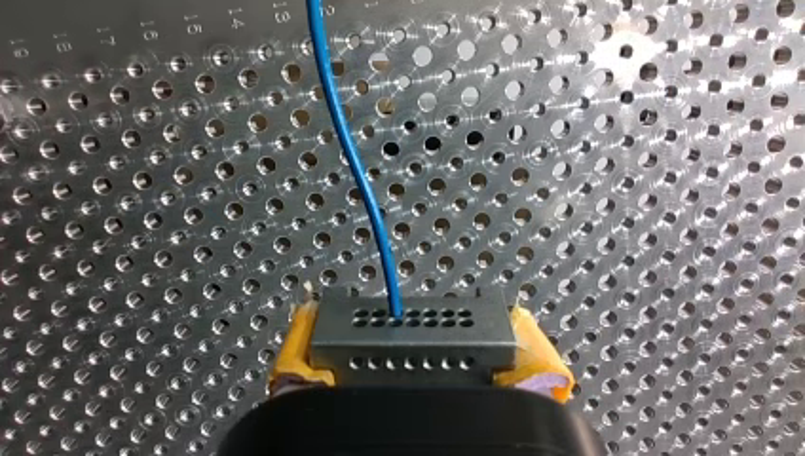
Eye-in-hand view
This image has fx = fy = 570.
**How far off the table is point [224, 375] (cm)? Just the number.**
0.0

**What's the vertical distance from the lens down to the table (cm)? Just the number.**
27.2

